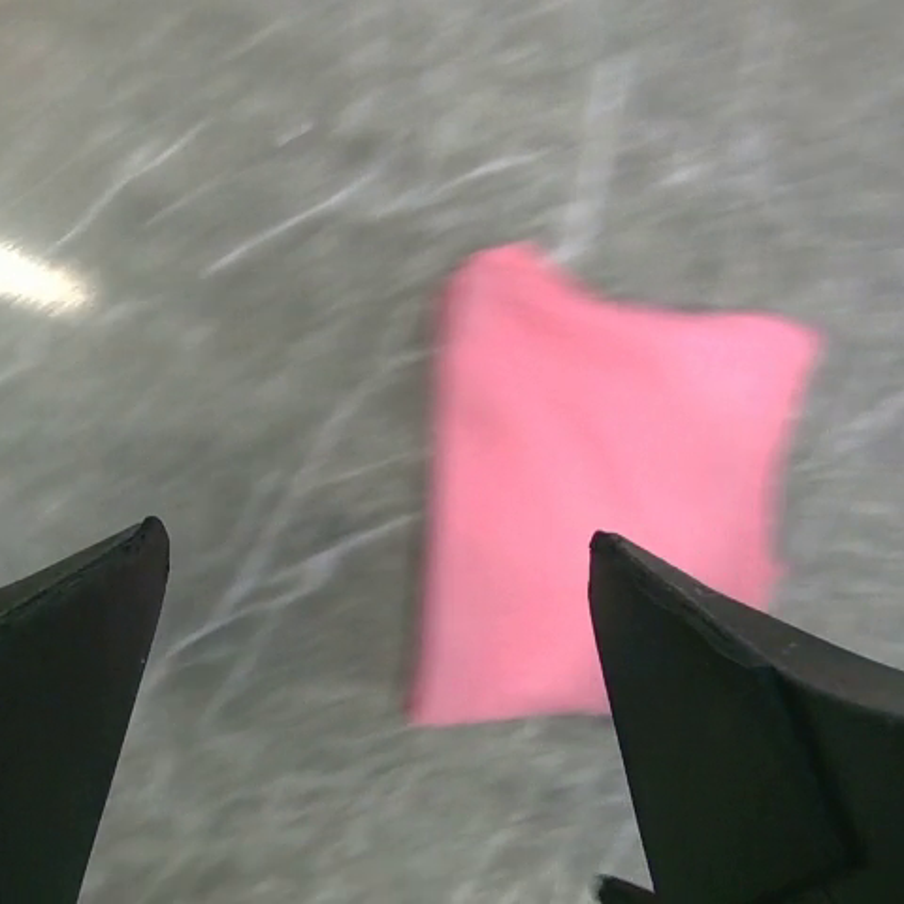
1. how far till the fingertips are even with the pink cloth near (x=592, y=415)
(in cm)
16.4
2. Estimate how far the pink cloth near (x=592, y=415) sits to the left or right of the gripper tips. (in cm)
right by 9.5
